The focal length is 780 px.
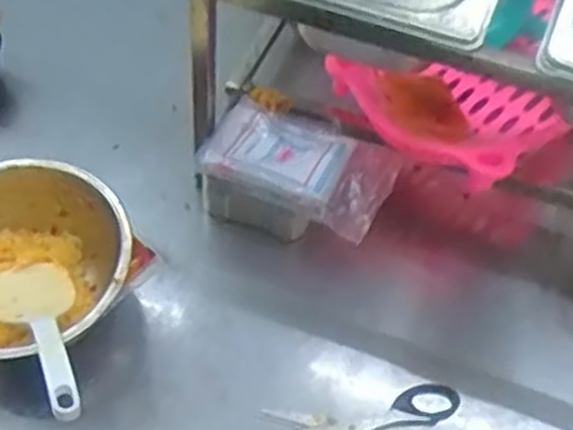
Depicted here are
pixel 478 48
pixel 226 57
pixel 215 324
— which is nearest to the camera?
pixel 478 48

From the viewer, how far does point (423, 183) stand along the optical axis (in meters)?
0.825

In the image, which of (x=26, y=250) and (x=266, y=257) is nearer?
(x=26, y=250)

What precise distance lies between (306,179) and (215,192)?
0.082 metres

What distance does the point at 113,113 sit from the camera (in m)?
0.769

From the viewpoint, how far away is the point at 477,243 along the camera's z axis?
0.809 meters

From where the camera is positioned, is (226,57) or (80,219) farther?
(226,57)

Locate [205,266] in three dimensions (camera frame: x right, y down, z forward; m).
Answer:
(-0.071, 0.045, 0.687)

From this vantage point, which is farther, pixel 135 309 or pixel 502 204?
pixel 502 204

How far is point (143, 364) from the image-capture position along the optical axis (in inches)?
24.35

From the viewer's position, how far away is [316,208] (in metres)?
0.621

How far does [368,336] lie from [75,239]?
0.875ft

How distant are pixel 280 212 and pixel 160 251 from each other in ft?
0.385

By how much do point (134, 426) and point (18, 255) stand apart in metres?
0.173

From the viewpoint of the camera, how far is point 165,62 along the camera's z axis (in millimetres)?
831

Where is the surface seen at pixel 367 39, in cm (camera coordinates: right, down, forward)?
(5.4, -12.0, 54.4)

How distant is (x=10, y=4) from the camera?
2.773ft

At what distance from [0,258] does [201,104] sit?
21.0 centimetres

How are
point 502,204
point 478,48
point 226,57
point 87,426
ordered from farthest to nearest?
point 502,204 > point 226,57 > point 87,426 > point 478,48

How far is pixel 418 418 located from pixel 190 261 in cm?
23.1

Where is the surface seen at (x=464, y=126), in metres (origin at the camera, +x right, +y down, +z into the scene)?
(0.153, -0.077, 0.696)

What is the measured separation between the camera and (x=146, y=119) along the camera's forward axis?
0.770 metres

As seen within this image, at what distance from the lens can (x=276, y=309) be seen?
0.676 m
